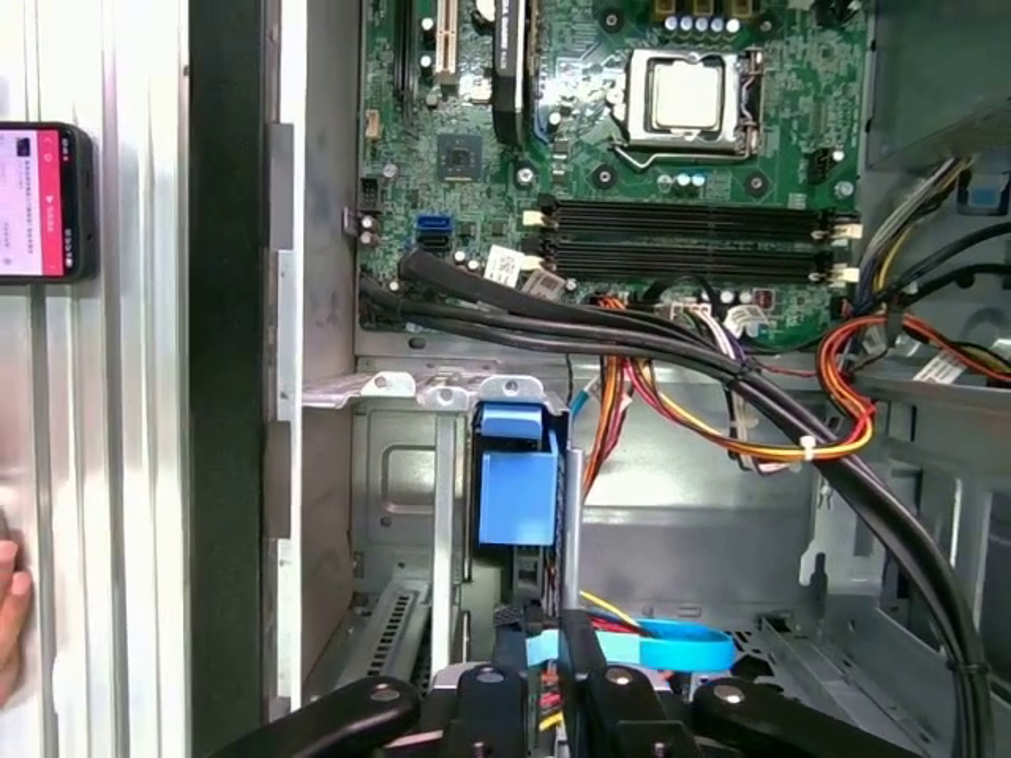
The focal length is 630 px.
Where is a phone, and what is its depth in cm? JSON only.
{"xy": [40, 206], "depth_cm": 31.0}
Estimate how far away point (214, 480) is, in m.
0.158
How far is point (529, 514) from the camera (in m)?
0.176
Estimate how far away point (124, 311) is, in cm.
32.9
